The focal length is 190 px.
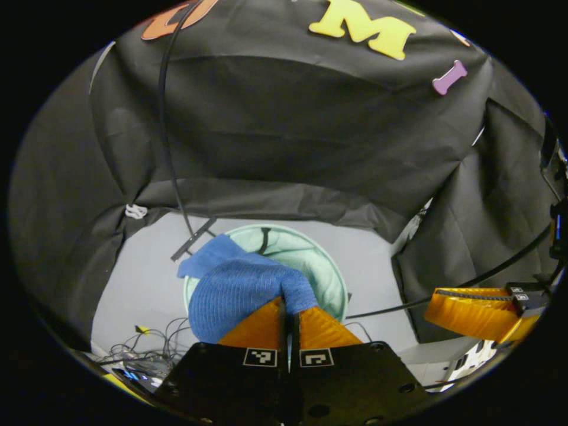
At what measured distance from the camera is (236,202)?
2.692ft

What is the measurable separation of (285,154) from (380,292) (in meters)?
0.907

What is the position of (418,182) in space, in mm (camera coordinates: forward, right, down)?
(750, 655, -175)

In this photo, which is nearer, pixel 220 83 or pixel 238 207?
pixel 220 83

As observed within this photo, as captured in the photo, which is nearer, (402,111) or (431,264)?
(402,111)

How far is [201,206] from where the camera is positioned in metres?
0.785

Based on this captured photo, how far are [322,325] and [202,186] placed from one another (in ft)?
2.581

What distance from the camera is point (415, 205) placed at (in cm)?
87.5

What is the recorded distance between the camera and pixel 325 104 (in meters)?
0.541

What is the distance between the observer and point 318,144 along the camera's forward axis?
0.685m

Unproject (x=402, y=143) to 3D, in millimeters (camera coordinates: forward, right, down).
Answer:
(621, 485, -331)

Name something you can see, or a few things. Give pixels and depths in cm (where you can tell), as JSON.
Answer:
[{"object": "grey floor", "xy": [151, 284], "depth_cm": 54.5}, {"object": "mint-green hamper", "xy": [328, 278]}, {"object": "blue cloth", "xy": [236, 293]}]

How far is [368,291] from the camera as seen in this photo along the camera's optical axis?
819mm

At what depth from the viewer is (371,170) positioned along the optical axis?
0.785m

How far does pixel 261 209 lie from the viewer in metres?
0.855

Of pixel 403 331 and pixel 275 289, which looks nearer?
pixel 275 289

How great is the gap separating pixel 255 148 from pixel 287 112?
7.89 inches

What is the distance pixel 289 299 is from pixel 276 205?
0.752 meters
